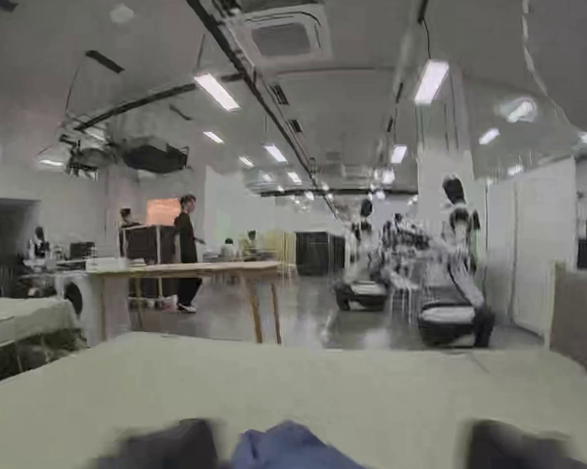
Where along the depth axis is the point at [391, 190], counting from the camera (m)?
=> 8.185
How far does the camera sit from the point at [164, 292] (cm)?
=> 413.2
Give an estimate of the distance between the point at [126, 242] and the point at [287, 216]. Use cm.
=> 482.7
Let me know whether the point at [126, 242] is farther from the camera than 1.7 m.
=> yes
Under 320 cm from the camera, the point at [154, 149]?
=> no
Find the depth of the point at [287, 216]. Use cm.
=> 838.0
